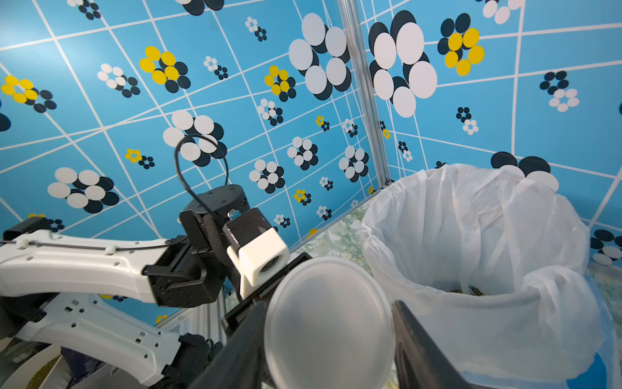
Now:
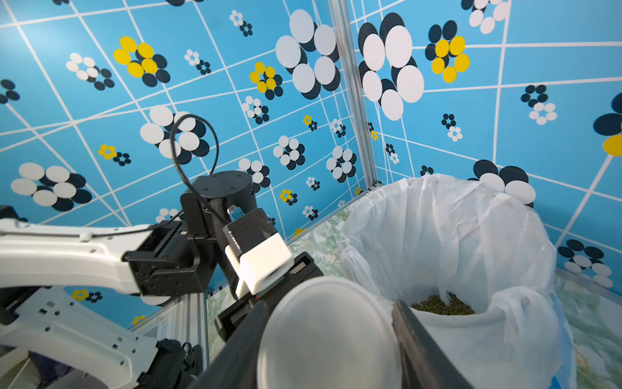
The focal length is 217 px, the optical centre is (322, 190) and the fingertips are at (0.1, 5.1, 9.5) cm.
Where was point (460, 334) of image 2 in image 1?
[492, 314]
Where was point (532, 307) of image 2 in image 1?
[568, 285]
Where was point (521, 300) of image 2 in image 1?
[556, 278]
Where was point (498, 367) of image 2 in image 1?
[534, 348]
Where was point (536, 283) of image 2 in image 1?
[571, 262]
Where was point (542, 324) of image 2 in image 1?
[580, 302]
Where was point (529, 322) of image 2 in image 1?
[566, 301]
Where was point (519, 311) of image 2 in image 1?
[555, 289]
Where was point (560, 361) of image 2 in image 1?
[602, 337]
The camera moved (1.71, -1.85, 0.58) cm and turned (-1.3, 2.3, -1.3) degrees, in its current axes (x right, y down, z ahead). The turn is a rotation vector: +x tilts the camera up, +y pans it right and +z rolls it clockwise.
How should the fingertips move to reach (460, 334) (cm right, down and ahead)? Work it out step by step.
In image 1: (492, 314)
Lens distortion: small, but non-square pixels can throw off triangulation
Estimated depth ≈ 19.7 cm
Right of the camera ≈ 12.4 cm
Down from the camera ≈ 12.2 cm
Offset = (right, down, depth) − fingertips = (12.4, 12.2, 19.7) − (0.1, 5.1, 9.5) = (12.3, 7.1, 10.2) cm
If I closed now, would that point be between the fingertips? no
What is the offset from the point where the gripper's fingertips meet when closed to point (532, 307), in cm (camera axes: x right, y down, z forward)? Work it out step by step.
In image 1: (568, 285)
Lens distortion: small, but non-square pixels can throw off triangulation
Estimated depth ≈ 18.7 cm
Right of the camera ≈ 18.1 cm
Down from the camera ≈ 9.5 cm
Offset = (right, down, depth) − fingertips = (18.1, 9.5, 18.7) − (0.1, 5.1, 9.5) = (18.0, 4.4, 9.2) cm
If I closed now, would that point be between the fingertips? no
